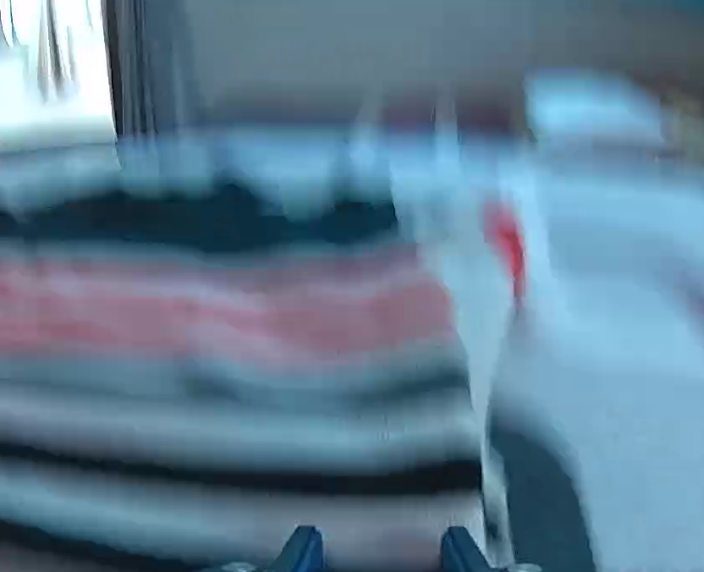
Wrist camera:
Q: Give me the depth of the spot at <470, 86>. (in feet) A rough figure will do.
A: 6 ft.
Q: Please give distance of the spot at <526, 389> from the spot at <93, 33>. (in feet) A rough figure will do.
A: 12 ft.
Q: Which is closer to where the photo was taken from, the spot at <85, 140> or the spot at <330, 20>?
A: The spot at <330, 20>.
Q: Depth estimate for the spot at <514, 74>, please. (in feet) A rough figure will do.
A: 6 ft.
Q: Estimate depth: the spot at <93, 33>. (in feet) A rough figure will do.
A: 10 ft.
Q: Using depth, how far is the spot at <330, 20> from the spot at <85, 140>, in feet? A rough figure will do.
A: 6 ft.
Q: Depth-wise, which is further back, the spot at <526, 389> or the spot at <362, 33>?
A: The spot at <362, 33>.
